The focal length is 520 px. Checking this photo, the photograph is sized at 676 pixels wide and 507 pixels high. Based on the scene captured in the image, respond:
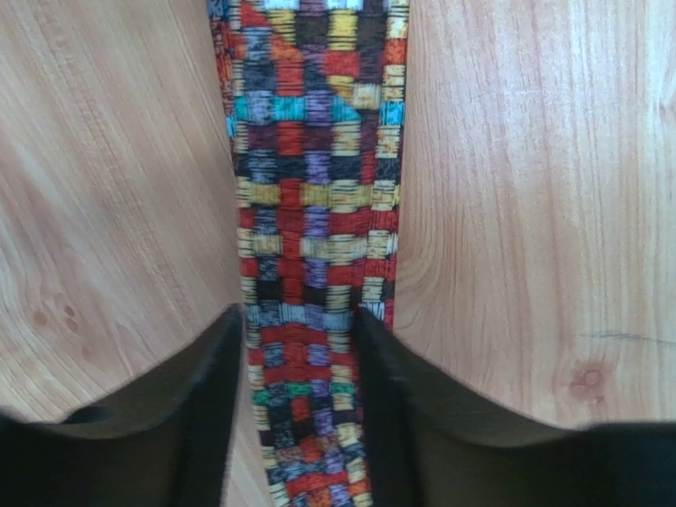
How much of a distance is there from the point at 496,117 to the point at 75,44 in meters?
0.109

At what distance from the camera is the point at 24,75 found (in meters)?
0.131

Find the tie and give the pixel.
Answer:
(312, 204)

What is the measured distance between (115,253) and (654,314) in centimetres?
16.2

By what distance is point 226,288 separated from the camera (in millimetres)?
157

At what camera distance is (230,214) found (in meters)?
0.147

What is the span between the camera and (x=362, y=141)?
0.397ft

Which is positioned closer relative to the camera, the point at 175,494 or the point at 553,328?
the point at 175,494

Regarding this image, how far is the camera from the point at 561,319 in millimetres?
158

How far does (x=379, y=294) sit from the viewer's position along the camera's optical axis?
13.9 cm

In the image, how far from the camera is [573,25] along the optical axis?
0.125m

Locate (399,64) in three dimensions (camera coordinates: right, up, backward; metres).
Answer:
(0.014, 0.043, -0.118)

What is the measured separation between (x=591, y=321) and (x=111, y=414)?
5.45 inches

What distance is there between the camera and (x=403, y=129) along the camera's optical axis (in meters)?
0.135

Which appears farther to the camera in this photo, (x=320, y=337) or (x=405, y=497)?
(x=320, y=337)

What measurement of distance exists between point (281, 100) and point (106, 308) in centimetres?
9.3

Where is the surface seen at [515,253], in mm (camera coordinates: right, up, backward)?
(50, 0, -150)

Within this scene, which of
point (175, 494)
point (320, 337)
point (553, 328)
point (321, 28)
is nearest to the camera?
point (175, 494)
